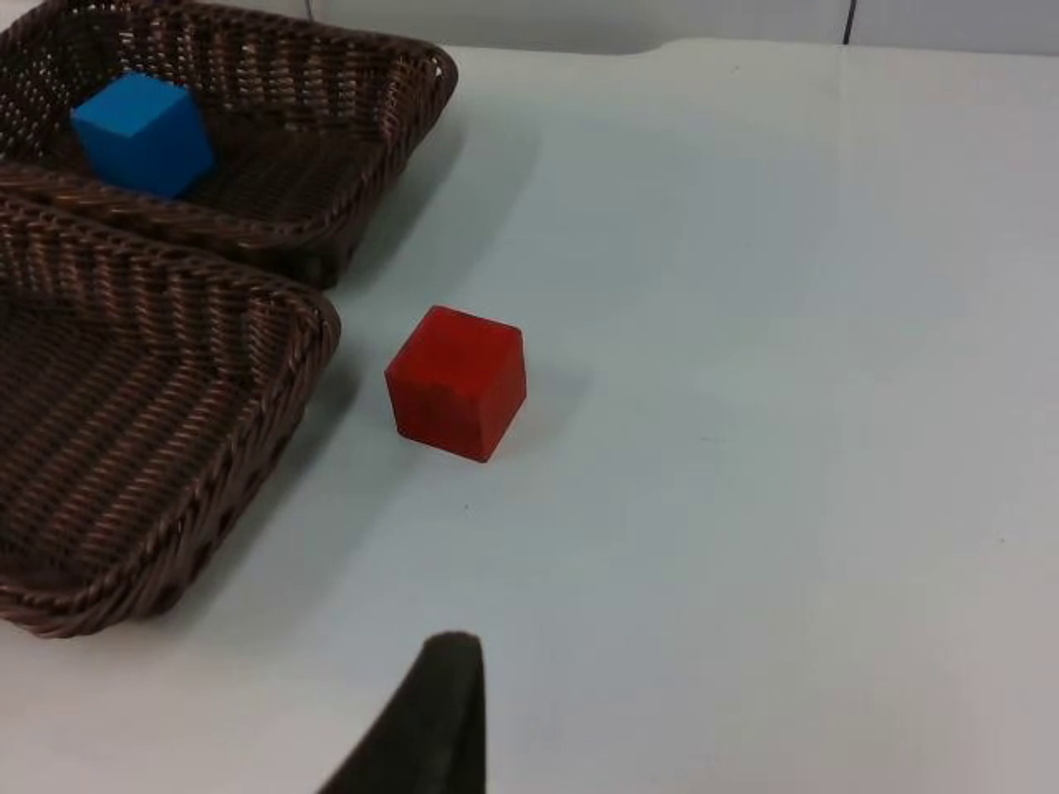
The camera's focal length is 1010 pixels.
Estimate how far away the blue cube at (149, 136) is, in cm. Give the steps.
Physical size ~ 6.7 cm
Endpoints: (93, 164), (197, 113)
Size in the image = sqrt((197 - 93)**2 + (164 - 113)**2) = 116 px
Distance from the camera = focal length * physical size / size in the image = 1010 * 6.7 / 116 = 58.3 cm
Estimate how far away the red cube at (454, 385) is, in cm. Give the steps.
Physical size ~ 6.5 cm
Endpoints: (435, 445), (477, 318)
Size in the image = sqrt((477 - 435)**2 + (445 - 318)**2) = 134 px
Distance from the camera = focal length * physical size / size in the image = 1010 * 6.5 / 134 = 49.0 cm
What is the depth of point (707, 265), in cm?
57.3
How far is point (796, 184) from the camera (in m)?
0.61
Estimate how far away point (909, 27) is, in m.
0.69
